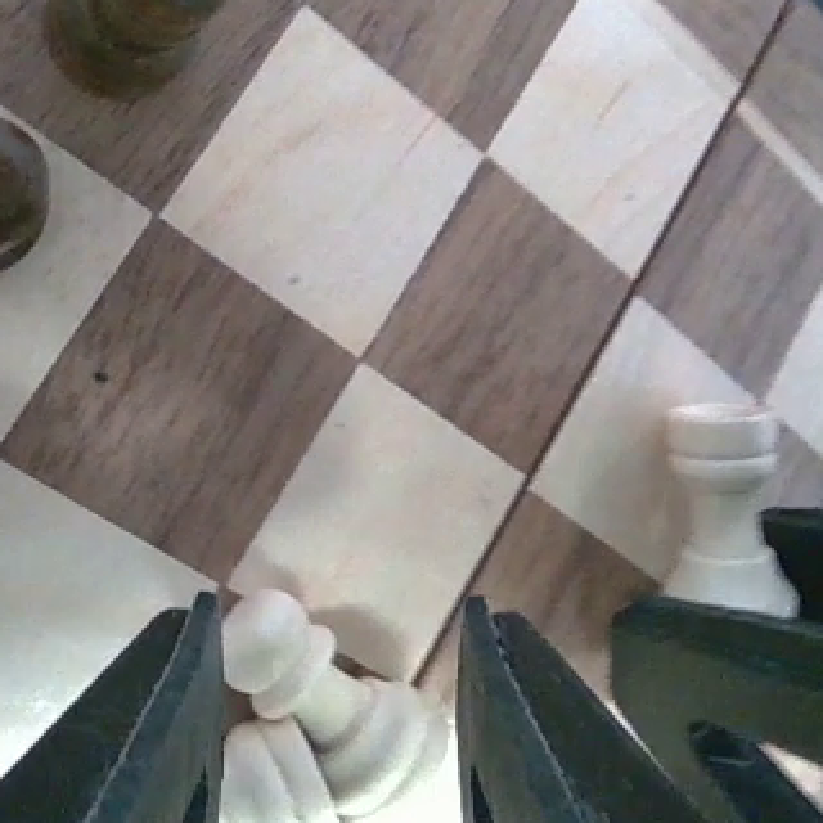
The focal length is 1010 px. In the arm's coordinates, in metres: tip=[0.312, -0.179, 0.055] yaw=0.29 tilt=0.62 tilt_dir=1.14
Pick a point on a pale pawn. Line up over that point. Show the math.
Pale pawn: at (376, 734)
Spot straight below the gripper: (287, 622)
Error right in the picture ≈ 0.008 m
Error up in the picture ≈ -0.012 m
Picture right, in the arm's axes = (cos(yaw), sin(yaw)) = (cos(0.29), sin(0.29)) = (0.958, 0.286)
Picture up, in the arm's axes = (-sin(yaw), cos(yaw)) = (-0.286, 0.958)
Move = error right × picture right + error up × picture up = 0.008 × (0.958, 0.286) + (-0.012) × (-0.286, 0.958) = (0.011, -0.009) m
Goal = tip + move = (0.312, -0.179) + (0.011, -0.009) = (0.323, -0.188) m
Distance to move = √(0.011² + (-0.009)²) = 0.014 m
Lined up before moving (within 0.02 m)? 0.014 < 0.02, so yes
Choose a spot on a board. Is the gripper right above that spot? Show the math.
Board: at (353, 322)
Spot straight below the gripper: (287, 622)
Error right in the picture ≈ 0.011 m
Error up in the picture ≈ 0.032 m
Picture right, in the arm's axes = (cos(yaw), sin(yaw)) = (cos(0.29), sin(0.29)) = (0.958, 0.286)
Picture up, in the arm's axes = (-sin(yaw), cos(yaw)) = (-0.286, 0.958)
Move = error right × picture right + error up × picture up = 0.011 × (0.958, 0.286) + 0.032 × (-0.286, 0.958) = (0.001, 0.034) m
Goal = tip + move = (0.312, -0.179) + (0.001, 0.034) = (0.313, -0.145) m
Distance to move = √(0.001² + 0.034²) = 0.034 m
Lined up (within 0.02 m)? 0.034 ≥ 0.02, so no
